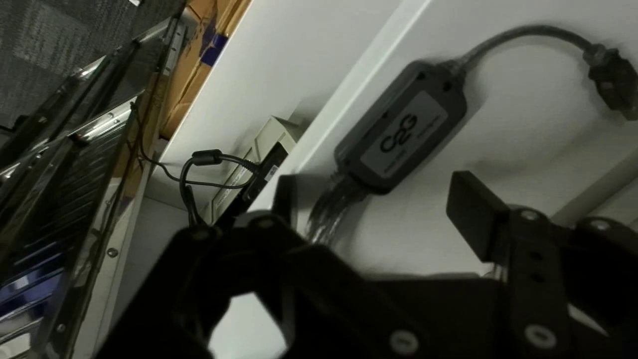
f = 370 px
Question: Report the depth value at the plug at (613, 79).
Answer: Somewhere near 14.9 centimetres.

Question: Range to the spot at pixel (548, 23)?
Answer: Depth: 14.4 centimetres.

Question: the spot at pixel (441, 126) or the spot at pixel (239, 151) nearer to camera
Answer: Closer: the spot at pixel (441, 126)

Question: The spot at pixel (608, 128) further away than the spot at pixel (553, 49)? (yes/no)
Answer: yes

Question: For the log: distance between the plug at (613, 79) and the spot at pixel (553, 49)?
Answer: My estimate is 2.7 centimetres.

